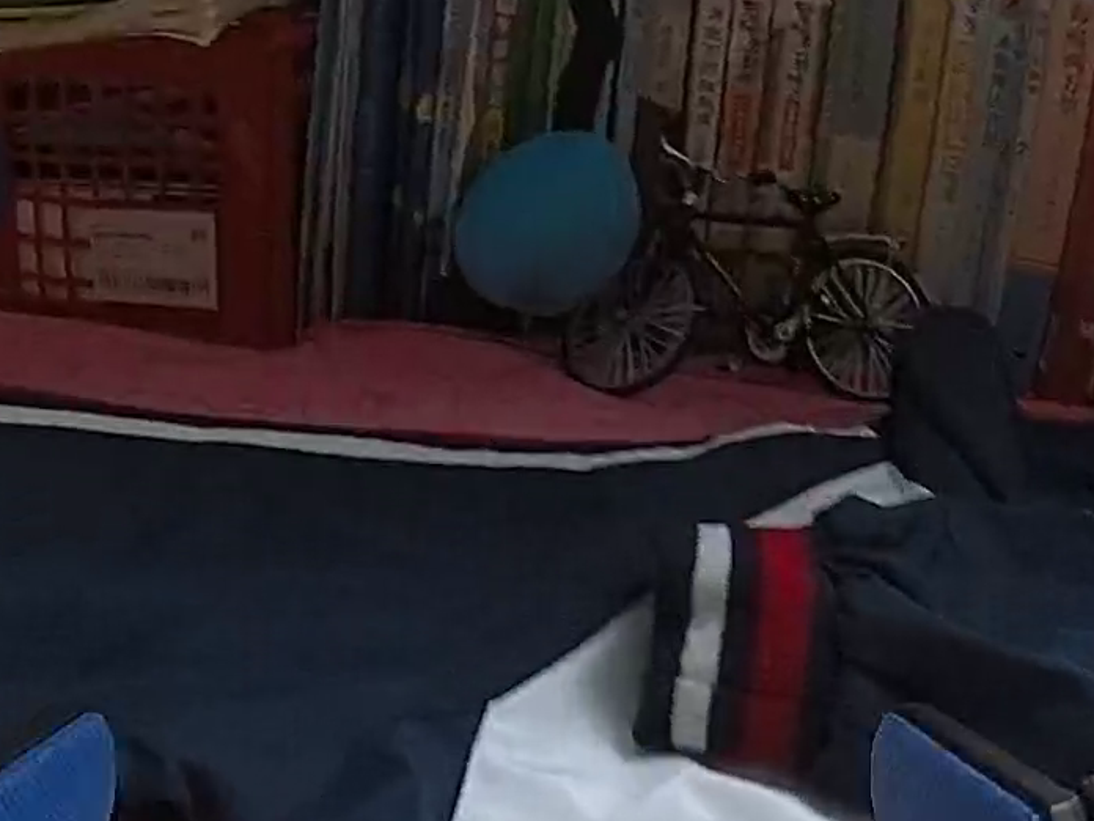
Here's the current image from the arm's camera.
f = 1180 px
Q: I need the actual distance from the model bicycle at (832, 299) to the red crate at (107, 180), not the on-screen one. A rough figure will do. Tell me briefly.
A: The distance is about 30 centimetres.
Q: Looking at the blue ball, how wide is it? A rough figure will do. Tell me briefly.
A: Around 7 centimetres across.
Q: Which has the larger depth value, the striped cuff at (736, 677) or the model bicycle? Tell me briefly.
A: That would be the model bicycle.
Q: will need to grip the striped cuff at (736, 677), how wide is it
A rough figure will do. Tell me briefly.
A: Something like 4 centimetres.
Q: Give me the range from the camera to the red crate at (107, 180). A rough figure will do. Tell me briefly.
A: Somewhere near 46 centimetres.
